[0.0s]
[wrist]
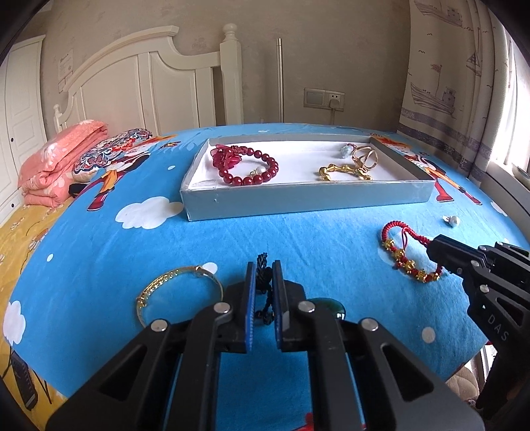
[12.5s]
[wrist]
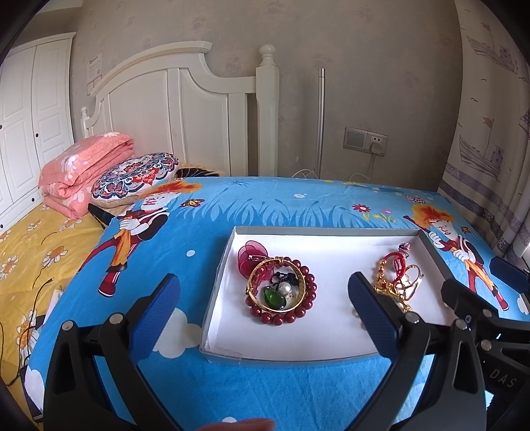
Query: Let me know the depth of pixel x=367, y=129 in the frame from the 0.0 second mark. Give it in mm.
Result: 538 millimetres.
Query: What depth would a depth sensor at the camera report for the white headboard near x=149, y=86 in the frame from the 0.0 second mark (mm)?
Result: 727 millimetres.
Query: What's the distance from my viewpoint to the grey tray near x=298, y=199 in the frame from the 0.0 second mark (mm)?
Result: 183 millimetres.
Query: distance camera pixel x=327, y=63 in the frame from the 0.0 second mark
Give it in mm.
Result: 649 millimetres.
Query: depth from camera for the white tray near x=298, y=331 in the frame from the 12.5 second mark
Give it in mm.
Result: 177 millimetres.
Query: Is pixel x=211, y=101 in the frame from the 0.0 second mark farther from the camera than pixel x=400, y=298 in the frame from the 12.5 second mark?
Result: Yes.
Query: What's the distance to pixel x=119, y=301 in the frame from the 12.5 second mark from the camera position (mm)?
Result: 193 millimetres.
